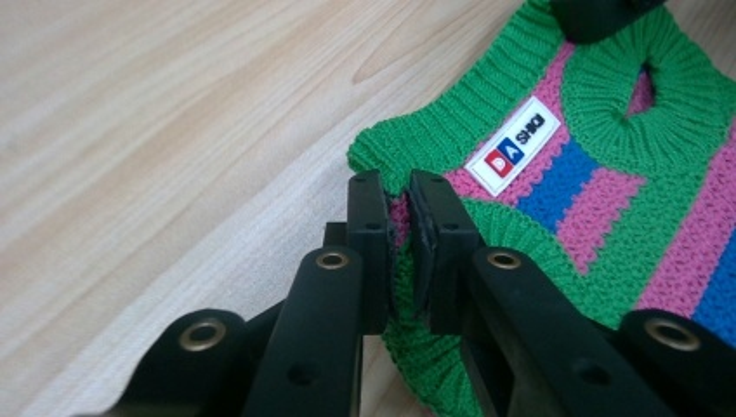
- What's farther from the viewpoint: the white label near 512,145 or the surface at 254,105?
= surface at 254,105
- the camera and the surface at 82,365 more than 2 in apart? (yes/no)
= Yes
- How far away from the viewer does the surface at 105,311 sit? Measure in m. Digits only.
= 0.116
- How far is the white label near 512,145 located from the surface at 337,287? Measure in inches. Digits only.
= 3.2
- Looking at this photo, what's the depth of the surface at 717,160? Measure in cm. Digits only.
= 11.7
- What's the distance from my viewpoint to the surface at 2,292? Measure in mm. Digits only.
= 119
